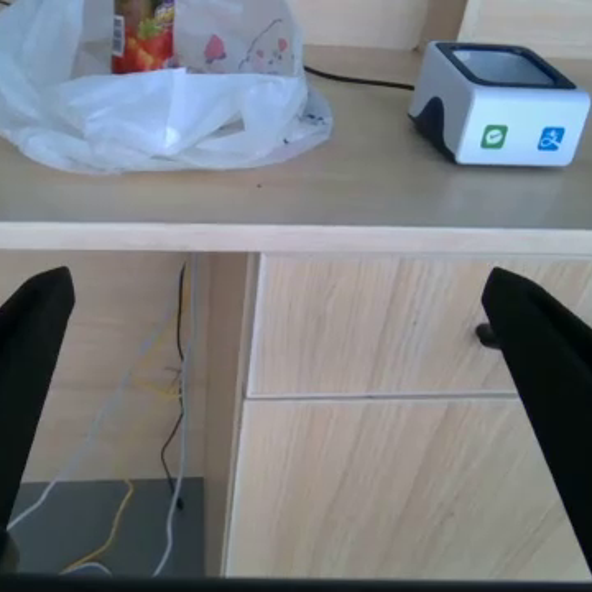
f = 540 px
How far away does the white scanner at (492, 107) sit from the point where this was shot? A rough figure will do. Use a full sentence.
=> The estimated depth of the white scanner at (492, 107) from the camera is 38 centimeters.
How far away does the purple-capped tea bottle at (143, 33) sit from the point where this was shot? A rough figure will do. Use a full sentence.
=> The estimated depth of the purple-capped tea bottle at (143, 33) from the camera is 46 centimeters.
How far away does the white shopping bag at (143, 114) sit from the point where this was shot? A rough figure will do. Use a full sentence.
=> The estimated depth of the white shopping bag at (143, 114) from the camera is 28 centimeters.
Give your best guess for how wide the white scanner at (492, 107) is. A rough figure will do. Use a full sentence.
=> Side to side, the width of the white scanner at (492, 107) is about 13 centimeters.
